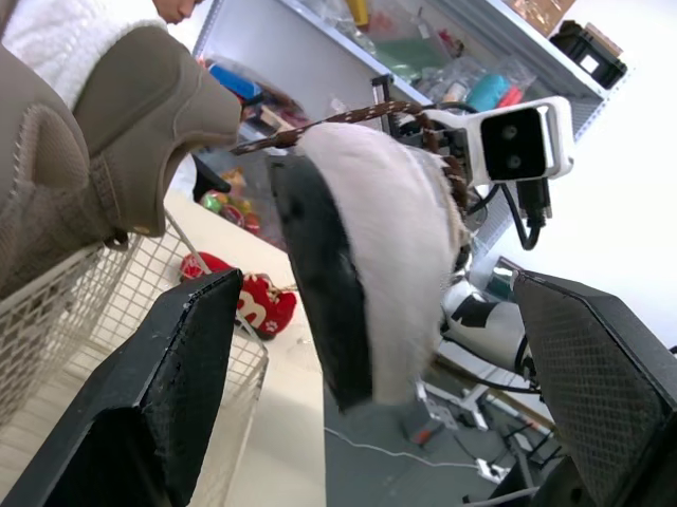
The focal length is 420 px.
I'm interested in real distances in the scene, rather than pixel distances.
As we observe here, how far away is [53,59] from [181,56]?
5.6cm

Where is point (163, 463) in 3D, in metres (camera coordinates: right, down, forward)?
(-0.026, 0.031, 0.061)

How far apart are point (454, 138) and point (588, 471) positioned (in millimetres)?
212

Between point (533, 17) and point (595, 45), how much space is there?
231 millimetres

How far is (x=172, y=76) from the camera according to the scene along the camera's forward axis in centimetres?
20.5

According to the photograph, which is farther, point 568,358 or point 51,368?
point 51,368

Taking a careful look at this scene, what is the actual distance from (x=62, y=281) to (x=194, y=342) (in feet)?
0.645

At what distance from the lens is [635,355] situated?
0.062 meters

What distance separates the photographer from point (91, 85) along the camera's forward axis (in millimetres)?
195

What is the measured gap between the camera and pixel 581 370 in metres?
0.075

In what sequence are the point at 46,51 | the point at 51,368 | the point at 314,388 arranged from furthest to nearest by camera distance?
the point at 314,388 → the point at 51,368 → the point at 46,51

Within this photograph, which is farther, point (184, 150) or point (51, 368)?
point (51, 368)

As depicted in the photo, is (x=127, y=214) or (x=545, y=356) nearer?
(x=545, y=356)

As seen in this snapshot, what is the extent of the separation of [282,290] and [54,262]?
1.220 ft

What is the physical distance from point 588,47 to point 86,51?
1688 mm

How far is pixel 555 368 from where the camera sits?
0.277ft

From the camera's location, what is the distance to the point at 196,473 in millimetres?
74

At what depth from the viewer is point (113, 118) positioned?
0.652 ft

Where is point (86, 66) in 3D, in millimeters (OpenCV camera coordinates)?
(-119, -88, 193)

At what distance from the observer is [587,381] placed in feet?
0.239

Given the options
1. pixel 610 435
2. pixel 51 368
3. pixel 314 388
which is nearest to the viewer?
pixel 610 435

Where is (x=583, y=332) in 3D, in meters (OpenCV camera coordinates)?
(0.044, 0.014, 0.074)

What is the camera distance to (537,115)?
0.235m
